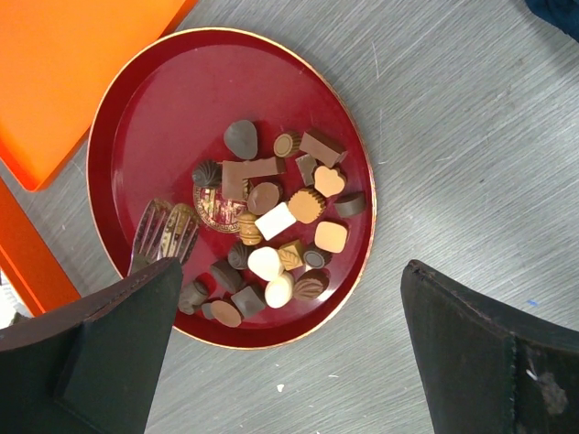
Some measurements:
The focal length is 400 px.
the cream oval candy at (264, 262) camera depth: 37.0 centimetres
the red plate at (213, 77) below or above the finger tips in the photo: Above
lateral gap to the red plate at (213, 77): Left: 7.2 centimetres
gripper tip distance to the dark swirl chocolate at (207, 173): 24.6 centimetres
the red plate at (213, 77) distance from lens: 36.3 centimetres
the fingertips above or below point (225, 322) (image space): Above
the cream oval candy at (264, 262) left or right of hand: Left
